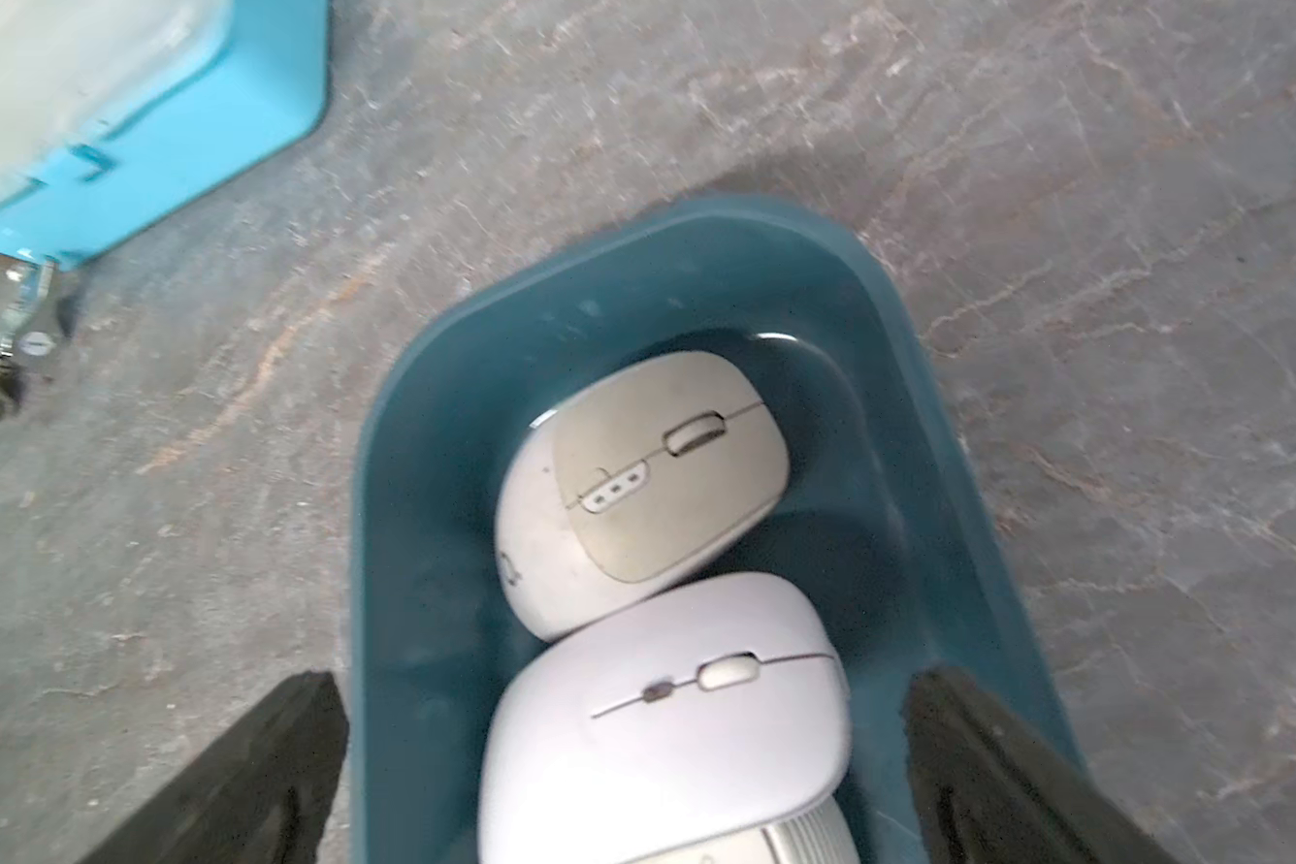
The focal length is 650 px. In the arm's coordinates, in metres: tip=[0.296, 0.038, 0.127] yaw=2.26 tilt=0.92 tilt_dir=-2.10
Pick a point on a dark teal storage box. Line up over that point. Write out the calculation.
Dark teal storage box: pixel (749, 280)
Going straight down, the gripper lands at: (750, 688)
Gap right in the picture ≈ 0.006 m
Gap up in the picture ≈ 0.104 m
Picture right, in the arm's axes = (cos(yaw), sin(yaw)) = (cos(2.26), sin(2.26)) = (-0.636, 0.772)
Picture up, in the arm's axes = (-sin(yaw), cos(yaw)) = (-0.772, -0.636)
Move = gap right * picture right + gap up * picture up = 0.006 * (-0.636, 0.772) + 0.104 * (-0.772, -0.636) = (-0.084, -0.062) m
New position = tip + move = (0.296, 0.038) + (-0.084, -0.062) = (0.212, -0.024) m
Length of the move = sqrt((-0.084)^2 + (-0.062)^2) = 0.104 m
Lined up before moving (within 0.02 m)? 0.104 >= 0.02, so no
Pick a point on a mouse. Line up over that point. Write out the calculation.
Mouse: pixel (652, 465)
Going straight down, the gripper lands at: (750, 688)
Gap right in the picture ≈ -0.027 m
Gap up in the picture ≈ 0.054 m
Picture right, in the arm's axes = (cos(yaw), sin(yaw)) = (cos(2.26), sin(2.26)) = (-0.636, 0.772)
Picture up, in the arm's axes = (-sin(yaw), cos(yaw)) = (-0.772, -0.636)
Move = gap right * picture right + gap up * picture up = -0.027 * (-0.636, 0.772) + 0.054 * (-0.772, -0.636) = (-0.025, -0.055) m
New position = tip + move = (0.296, 0.038) + (-0.025, -0.055) = (0.271, -0.017) m
Length of the move = sqrt((-0.025)^2 + (-0.055)^2) = 0.060 m
Lined up before moving (within 0.02 m)? 0.060 >= 0.02, so no
